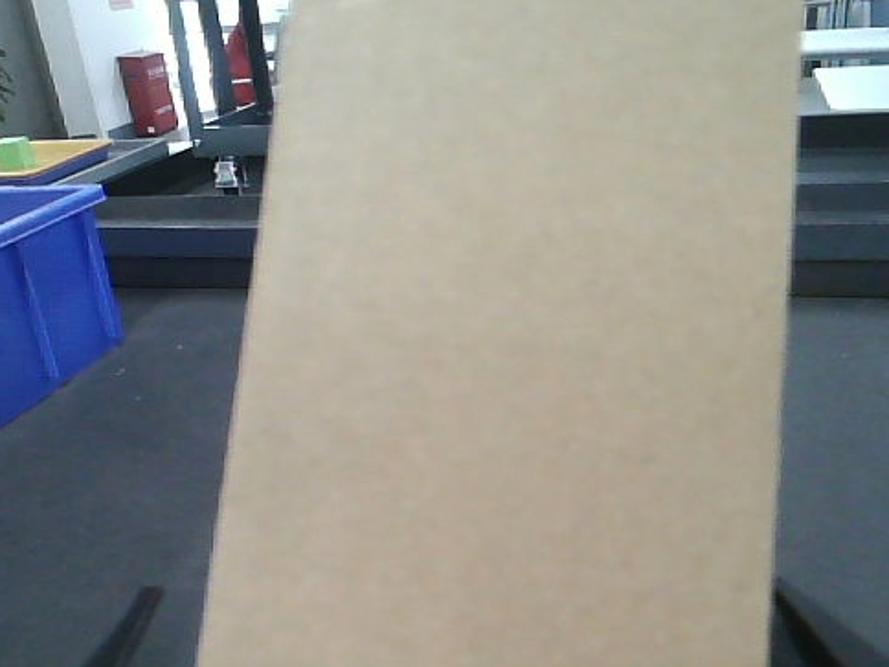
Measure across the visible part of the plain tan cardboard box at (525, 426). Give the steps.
Real size: about 5.1 cm
Endpoints: (233, 410), (779, 440)
Size in pixels = sqrt((779 - 233)^2 + (440 - 410)^2) = 547 px
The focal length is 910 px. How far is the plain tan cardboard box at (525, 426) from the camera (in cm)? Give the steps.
Distance from the camera = focal length * real size / size in pixels = 910 * 5.1 / 547 = 8.5 cm
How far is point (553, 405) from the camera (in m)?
0.08
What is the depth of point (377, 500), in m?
0.08
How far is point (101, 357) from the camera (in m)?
1.03
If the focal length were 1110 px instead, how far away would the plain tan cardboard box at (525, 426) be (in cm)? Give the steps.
Distance from the camera = focal length * real size / size in pixels = 1110 * 5.1 / 547 = 10.3 cm
